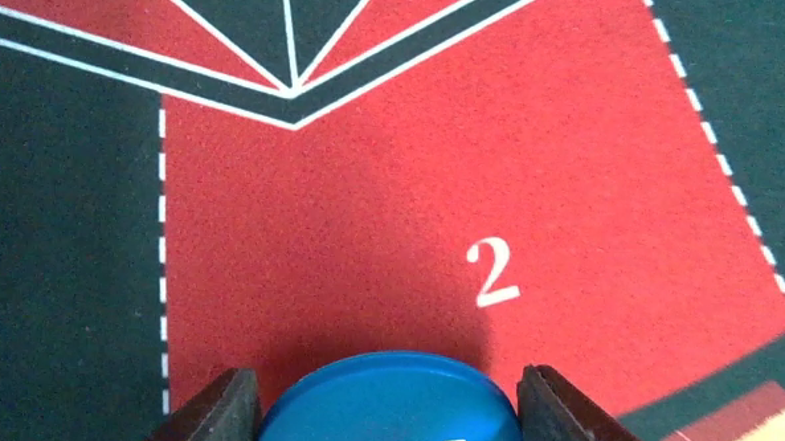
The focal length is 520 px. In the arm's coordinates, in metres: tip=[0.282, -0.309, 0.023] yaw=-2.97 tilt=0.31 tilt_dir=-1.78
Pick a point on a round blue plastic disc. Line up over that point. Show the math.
Round blue plastic disc: pixel (380, 440)
Going straight down, the gripper lands at: (385, 400)
Error right in the image ≈ -0.002 m
Error up in the image ≈ -0.004 m
Image right, in the arm's axes = (cos(yaw), sin(yaw)) = (cos(-2.97), sin(-2.97)) = (-0.985, -0.171)
Image up, in the arm's axes = (-sin(yaw), cos(yaw)) = (0.171, -0.985)
Move = error right × image right + error up × image up = -0.002 × (-0.985, -0.171) + (-0.004) × (0.171, -0.985) = (0.001, 0.004) m
Goal = tip + move = (0.282, -0.309) + (0.001, 0.004) = (0.283, -0.305) m
Length of the move = √(0.001² + 0.004²) = 0.004 m
Lined up before the move (within 0.02 m)? 0.004 < 0.02, so yes
